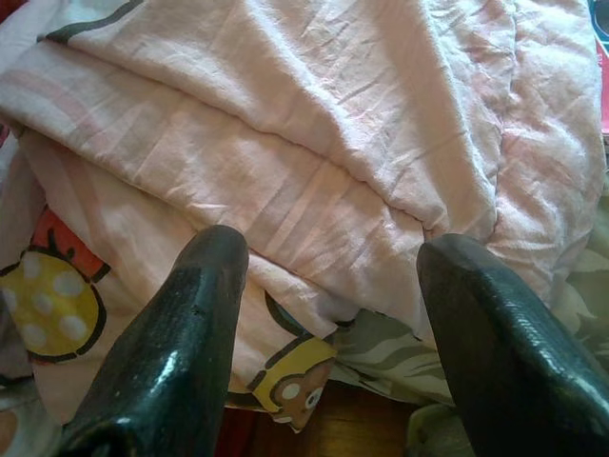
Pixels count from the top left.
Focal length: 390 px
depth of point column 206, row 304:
7 centimeters.
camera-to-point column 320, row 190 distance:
18 centimeters.
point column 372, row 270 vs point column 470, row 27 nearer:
Point column 372, row 270.
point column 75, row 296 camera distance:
21 centimeters.
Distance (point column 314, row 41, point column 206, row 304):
17 centimeters.
